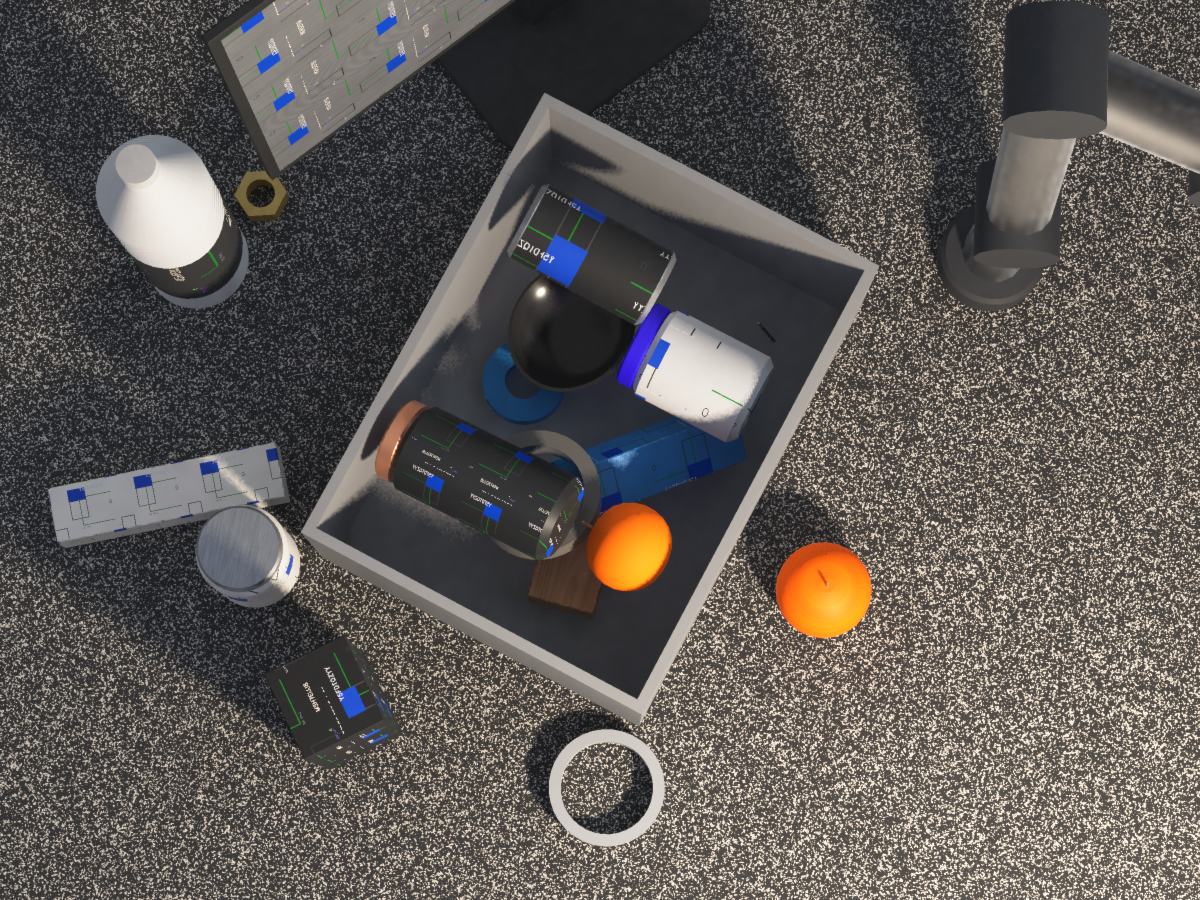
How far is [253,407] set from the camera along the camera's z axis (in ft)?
7.55

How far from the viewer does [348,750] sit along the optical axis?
85.01 inches

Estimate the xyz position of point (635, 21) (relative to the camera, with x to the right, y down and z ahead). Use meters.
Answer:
(0.031, -0.369, 2.345)

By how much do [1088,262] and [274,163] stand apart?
698 millimetres

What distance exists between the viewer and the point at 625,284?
7.027 feet

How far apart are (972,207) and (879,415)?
192 mm

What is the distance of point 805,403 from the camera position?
213.1 centimetres

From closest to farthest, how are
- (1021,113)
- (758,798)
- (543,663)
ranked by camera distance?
(1021,113), (543,663), (758,798)

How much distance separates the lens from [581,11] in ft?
7.70

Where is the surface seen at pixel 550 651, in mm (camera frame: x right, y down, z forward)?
(-41, 168, 2268)

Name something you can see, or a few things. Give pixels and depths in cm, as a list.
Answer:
- jar (695, 372): 216.3 cm
- bowl (564, 337): 228.4 cm

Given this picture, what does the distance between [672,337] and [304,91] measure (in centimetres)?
35.4

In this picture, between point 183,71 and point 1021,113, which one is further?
point 183,71

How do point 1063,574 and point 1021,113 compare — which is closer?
point 1021,113

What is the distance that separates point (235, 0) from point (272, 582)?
528mm

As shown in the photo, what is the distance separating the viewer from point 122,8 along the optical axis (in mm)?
2357

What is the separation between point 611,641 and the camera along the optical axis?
226.9 cm

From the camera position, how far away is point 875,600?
2277 mm
